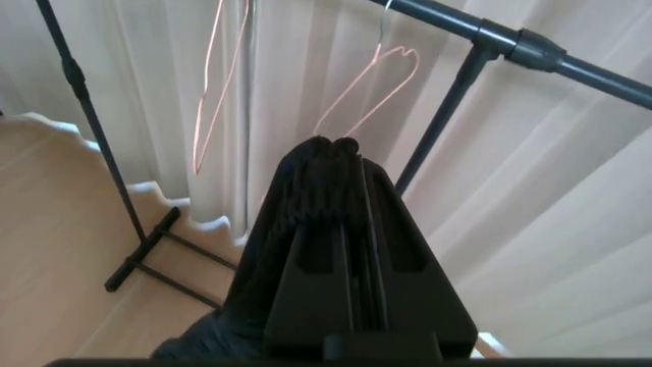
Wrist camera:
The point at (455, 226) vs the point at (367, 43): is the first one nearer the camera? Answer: No
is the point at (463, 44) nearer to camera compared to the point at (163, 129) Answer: Yes
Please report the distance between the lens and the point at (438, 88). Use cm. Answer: 67.1 cm
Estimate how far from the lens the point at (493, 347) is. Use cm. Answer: 136.1 cm
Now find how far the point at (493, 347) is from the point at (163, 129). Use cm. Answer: 154.3 cm
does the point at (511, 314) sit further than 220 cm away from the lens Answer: No
